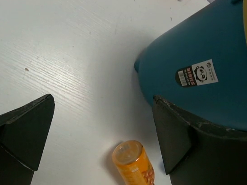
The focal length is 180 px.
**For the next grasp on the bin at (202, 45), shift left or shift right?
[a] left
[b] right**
[b] right

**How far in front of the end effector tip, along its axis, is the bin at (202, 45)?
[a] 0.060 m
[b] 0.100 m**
[b] 0.100 m

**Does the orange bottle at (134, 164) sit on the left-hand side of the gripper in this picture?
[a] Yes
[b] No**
[b] No

